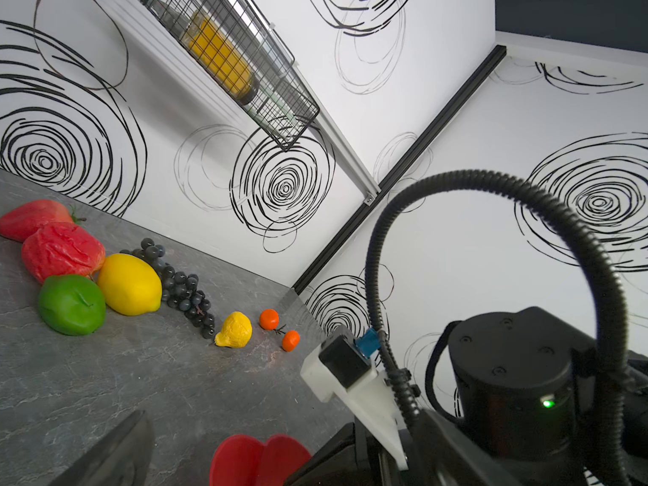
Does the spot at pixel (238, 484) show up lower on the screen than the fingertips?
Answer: Yes.
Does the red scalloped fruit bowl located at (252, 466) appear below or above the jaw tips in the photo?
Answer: The red scalloped fruit bowl located at (252, 466) appears below the jaw tips in the photo.
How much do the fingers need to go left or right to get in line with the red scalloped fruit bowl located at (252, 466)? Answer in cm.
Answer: 3.2 cm to the left, more or less.
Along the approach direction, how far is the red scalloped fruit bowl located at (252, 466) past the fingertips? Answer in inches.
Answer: Approx. 4.5 in.
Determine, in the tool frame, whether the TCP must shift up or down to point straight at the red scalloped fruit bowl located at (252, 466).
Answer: The gripper should go down.
